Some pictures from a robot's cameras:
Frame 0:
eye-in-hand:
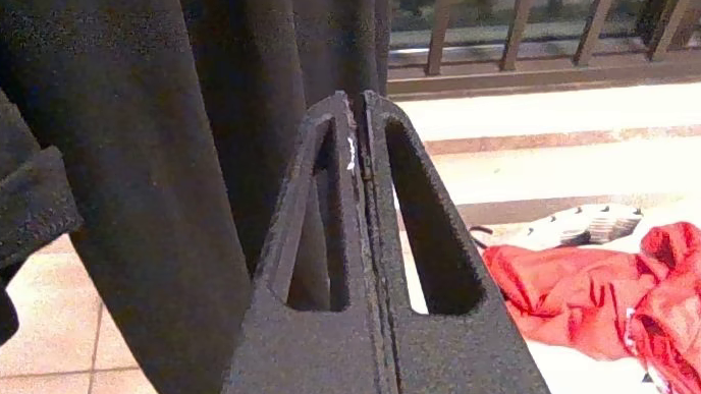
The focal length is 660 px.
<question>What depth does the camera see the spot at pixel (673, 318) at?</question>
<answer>787 mm</answer>
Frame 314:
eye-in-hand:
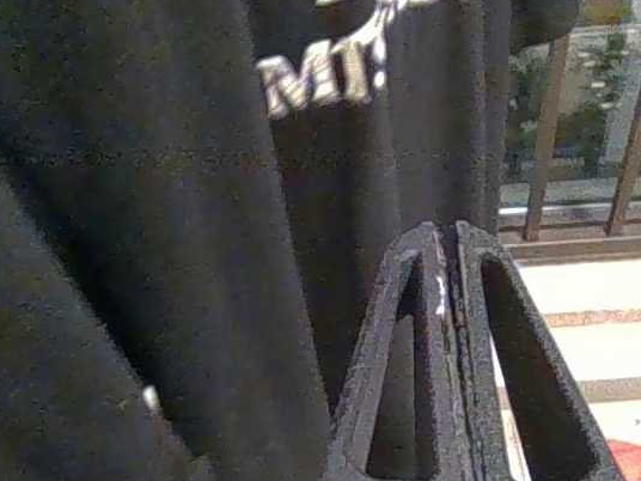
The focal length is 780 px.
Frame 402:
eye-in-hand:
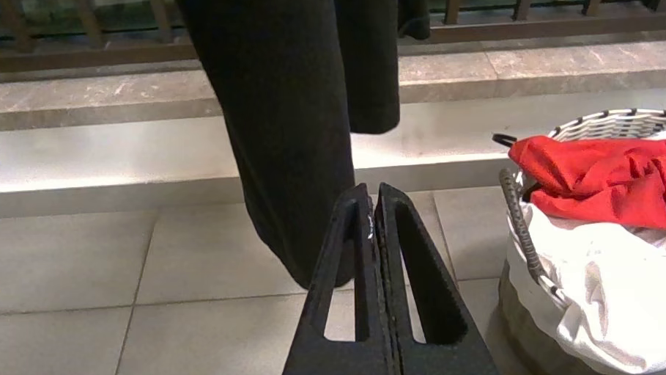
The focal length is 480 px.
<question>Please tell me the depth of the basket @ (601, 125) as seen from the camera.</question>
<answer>670 mm</answer>
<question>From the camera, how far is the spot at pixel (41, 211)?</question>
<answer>984 mm</answer>
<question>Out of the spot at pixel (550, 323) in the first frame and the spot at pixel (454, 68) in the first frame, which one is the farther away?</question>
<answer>the spot at pixel (454, 68) in the first frame</answer>
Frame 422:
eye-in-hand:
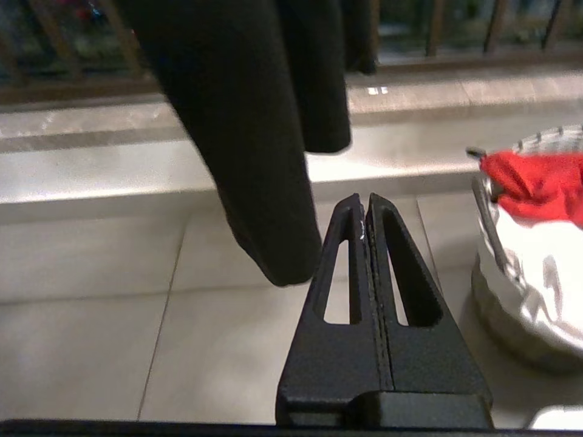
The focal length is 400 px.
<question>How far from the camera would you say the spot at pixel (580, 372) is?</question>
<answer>605 mm</answer>
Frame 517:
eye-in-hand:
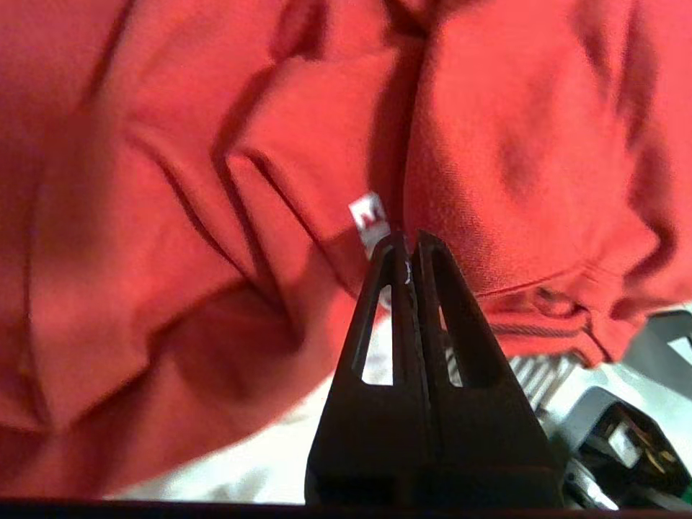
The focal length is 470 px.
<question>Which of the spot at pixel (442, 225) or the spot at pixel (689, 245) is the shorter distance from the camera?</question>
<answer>the spot at pixel (442, 225)</answer>
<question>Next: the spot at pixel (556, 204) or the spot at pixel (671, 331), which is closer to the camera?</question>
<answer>the spot at pixel (556, 204)</answer>
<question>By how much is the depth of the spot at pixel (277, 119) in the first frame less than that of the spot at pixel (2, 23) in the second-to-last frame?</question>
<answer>510 mm</answer>
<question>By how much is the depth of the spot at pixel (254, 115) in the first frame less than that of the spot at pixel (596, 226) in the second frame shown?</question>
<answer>806 mm</answer>
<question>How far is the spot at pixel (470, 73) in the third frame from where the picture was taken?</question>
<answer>870 mm</answer>
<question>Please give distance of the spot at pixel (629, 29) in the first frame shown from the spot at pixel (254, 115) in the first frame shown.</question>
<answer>990 mm</answer>
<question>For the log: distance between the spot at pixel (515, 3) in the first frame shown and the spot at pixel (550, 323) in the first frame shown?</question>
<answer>509 mm</answer>
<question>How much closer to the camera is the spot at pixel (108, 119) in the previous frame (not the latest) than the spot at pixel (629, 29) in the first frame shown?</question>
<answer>290 mm</answer>
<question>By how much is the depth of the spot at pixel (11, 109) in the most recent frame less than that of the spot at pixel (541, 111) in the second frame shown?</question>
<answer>896 mm</answer>
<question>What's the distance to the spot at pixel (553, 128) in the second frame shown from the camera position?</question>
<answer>1041 mm</answer>
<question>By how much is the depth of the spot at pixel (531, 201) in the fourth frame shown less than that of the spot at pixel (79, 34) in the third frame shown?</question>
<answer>376 mm</answer>
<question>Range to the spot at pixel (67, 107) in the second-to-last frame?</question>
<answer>913 mm</answer>
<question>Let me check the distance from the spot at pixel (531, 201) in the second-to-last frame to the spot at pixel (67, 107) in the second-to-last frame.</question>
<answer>923 mm</answer>
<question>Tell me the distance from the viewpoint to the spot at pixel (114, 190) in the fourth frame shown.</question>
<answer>1008 mm</answer>
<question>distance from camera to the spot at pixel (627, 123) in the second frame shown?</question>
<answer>1047 mm</answer>
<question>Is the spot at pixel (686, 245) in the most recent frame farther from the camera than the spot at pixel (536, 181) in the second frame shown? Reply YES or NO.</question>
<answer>NO</answer>
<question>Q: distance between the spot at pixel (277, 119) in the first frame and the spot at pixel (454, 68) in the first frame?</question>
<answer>816 mm</answer>
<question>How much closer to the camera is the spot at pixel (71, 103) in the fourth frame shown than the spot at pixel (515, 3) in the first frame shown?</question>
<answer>153 mm</answer>
